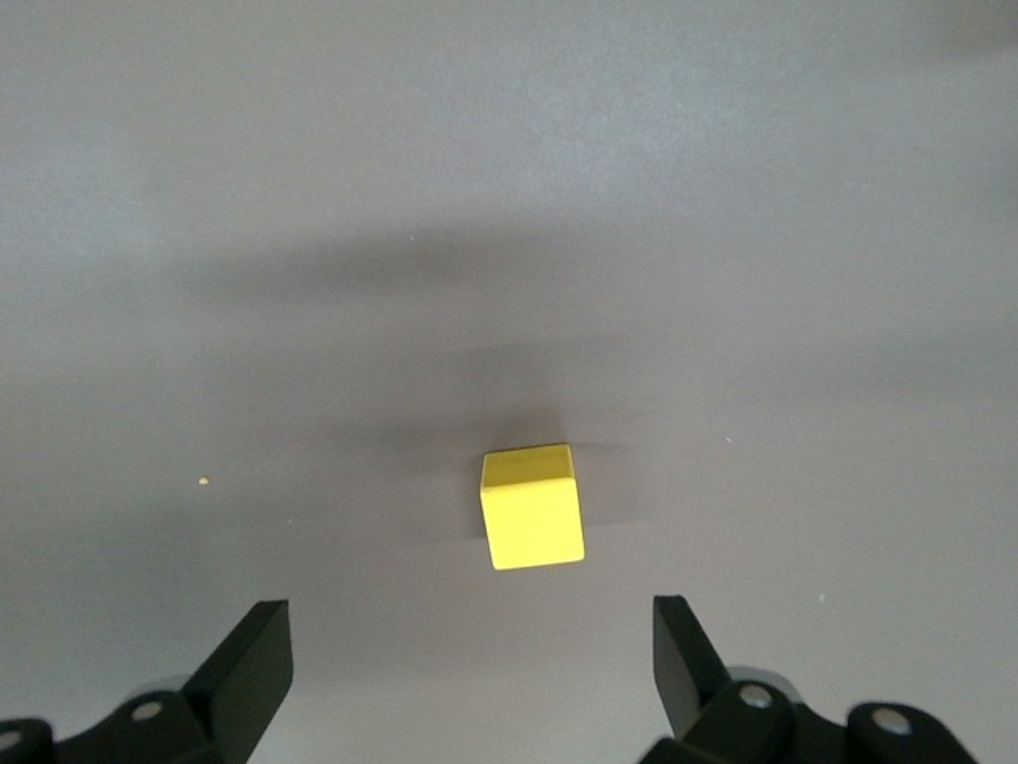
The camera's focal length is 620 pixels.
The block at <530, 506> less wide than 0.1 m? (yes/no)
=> Yes.
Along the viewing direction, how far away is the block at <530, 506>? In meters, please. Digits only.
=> 0.319
